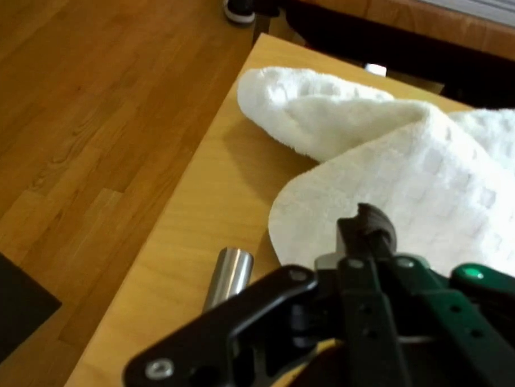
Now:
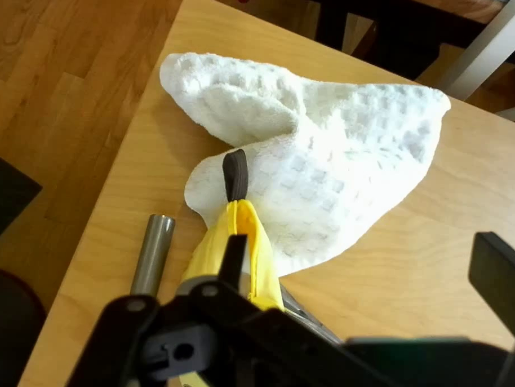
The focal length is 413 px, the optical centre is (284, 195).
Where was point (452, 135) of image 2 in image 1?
out of view
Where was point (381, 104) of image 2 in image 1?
[502, 127]
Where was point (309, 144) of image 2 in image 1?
[446, 134]
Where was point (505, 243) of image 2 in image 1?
moved
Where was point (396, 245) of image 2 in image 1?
out of view
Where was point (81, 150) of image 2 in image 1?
[110, 263]
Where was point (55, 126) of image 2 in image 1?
[86, 238]
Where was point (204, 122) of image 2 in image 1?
[290, 138]
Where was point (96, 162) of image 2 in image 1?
[124, 276]
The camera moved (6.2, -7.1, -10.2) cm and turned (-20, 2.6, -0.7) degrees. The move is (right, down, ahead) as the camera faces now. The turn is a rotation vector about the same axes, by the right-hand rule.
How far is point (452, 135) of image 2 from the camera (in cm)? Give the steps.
In image 1: out of view, so can't triangulate
Depth ≈ 45.2 cm
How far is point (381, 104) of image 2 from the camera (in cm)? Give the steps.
In image 1: (502, 127)
Lens distortion: small
Without the rotation = (502, 127) rotated by (20, -2.6, 0.7) degrees = (506, -30)
Shift in y = -30 - 104 = -134 px
Pixels from centre = -30 - 195 = -225 px
Depth = (focal length × move down - pixels from centre × move ahead) / shift = (413 × (-7.1) - (-225) × (-10.2)) / (-134) = (-2932.3 - 2295) / (-134) = -5227.3 / (-134) = 39.0 cm
